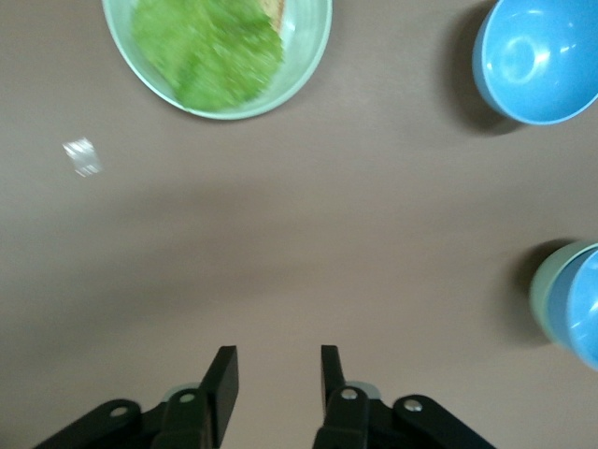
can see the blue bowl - yes
